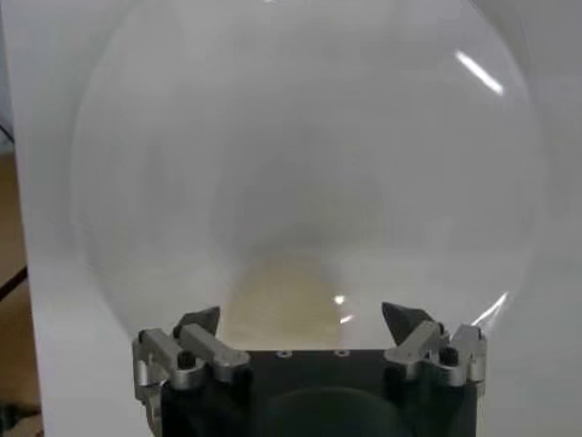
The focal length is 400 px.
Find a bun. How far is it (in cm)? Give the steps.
Position in the image: (289, 301)
Endpoints: (223, 304), (337, 304)
Size in pixels = 337 - 223 = 114 px
True size ≈ 8.0 cm
Distance from the camera = focal length × true size / size in pixels = 400 × 8.0 / 114 = 28.1 cm
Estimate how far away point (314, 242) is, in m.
0.279
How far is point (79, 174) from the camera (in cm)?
24.1
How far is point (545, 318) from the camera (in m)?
0.314
